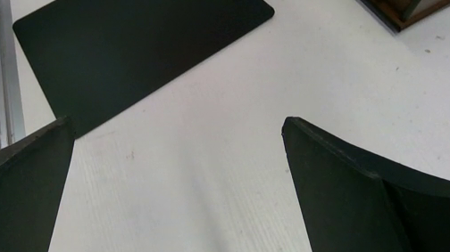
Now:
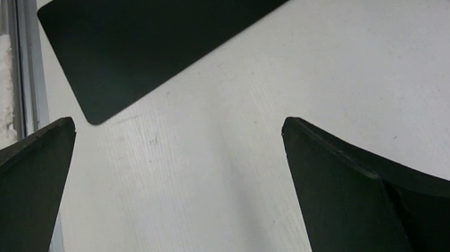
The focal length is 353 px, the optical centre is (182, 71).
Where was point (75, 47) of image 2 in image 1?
[52, 62]
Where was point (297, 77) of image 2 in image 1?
[263, 99]
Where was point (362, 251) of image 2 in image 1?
on the gripper
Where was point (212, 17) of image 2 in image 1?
[186, 39]
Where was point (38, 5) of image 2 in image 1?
[14, 18]
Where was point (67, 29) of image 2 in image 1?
[44, 44]
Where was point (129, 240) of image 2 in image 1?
[106, 251]
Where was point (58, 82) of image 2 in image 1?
[34, 96]
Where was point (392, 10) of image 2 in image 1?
[344, 41]
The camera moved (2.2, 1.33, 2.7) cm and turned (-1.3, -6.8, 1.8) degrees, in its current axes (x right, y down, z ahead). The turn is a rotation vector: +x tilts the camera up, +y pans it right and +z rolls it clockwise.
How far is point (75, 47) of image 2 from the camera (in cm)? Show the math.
In image 1: (52, 62)
Lens distortion: small
With the camera's turn undone = (52, 62) rotated by (1.3, 6.8, -1.8) degrees = (97, 58)
Disparity in x = 97 − 75 = 22 px
Pixels from centre = 97 − 182 = -85 px
Depth = (focal length × move right − pixels from centre × move ahead) / disparity = (353 × 2.2 − (-85) × 2.7) / 22 = (776.6 − (-229.5)) / 22 = 1006.1 / 22 = 45.7 cm
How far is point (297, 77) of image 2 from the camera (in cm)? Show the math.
In image 1: (263, 99)
Lens distortion: small
With the camera's turn undone = (263, 99) rotated by (1.3, 6.8, -1.8) degrees = (309, 88)
Disparity in x = 309 − 297 = 12 px
Pixels from centre = 309 − 182 = 127 px
Depth = (focal length × move right − pixels from centre × move ahead) / disparity = (353 × 2.2 − 127 × 2.7) / 12 = (776.6 − 342.9) / 12 = 433.7 / 12 = 36.1 cm
